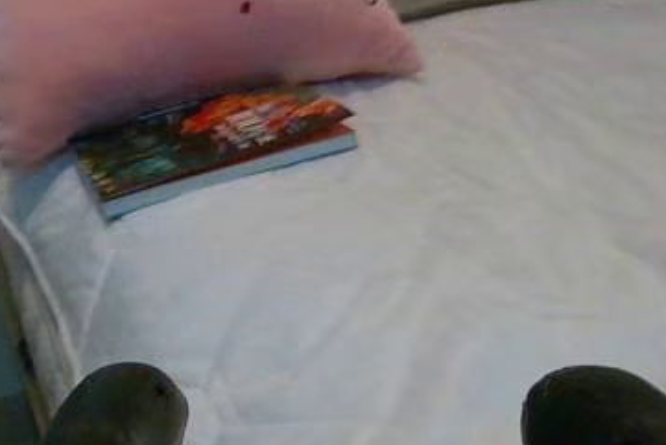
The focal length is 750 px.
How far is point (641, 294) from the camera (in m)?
0.392
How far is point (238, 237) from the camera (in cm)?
48.6
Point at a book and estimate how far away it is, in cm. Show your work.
Position in the image: (235, 135)
Endpoints: (89, 178), (340, 104)
Size in pixels = √((340 − 89)² + (178 − 104)²) = 262 px
Actual size ≈ 20.2 cm
Distance = focal length × actual size ÷ size in pixels = 750 × 20.2 ÷ 262 = 57.8 cm
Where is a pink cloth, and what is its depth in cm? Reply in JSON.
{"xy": [124, 6], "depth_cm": 61.2}
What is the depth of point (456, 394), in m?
0.339
